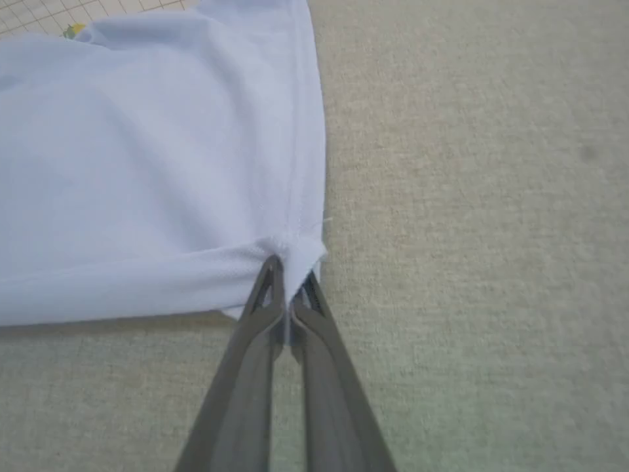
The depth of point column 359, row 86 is 20 centimetres.
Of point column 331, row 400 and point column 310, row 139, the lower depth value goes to point column 331, row 400.
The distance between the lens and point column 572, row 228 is 14 centimetres.
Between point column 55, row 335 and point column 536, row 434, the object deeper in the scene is point column 55, row 335.
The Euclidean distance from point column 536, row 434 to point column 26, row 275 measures 23 centimetres.
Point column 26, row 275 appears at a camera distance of 15 centimetres.
